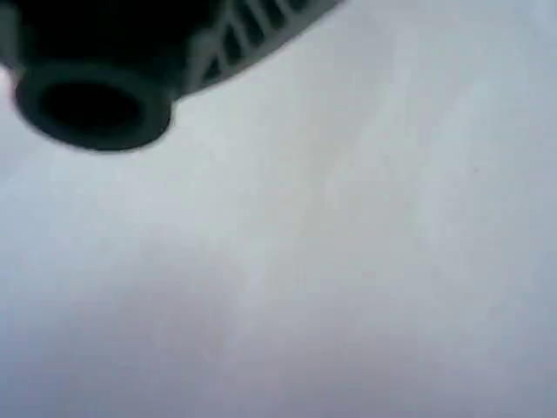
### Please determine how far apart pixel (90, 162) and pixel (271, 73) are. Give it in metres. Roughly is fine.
0.10

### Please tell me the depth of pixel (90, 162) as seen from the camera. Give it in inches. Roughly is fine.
8

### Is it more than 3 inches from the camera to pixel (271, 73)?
Yes

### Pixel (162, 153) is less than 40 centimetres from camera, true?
Yes

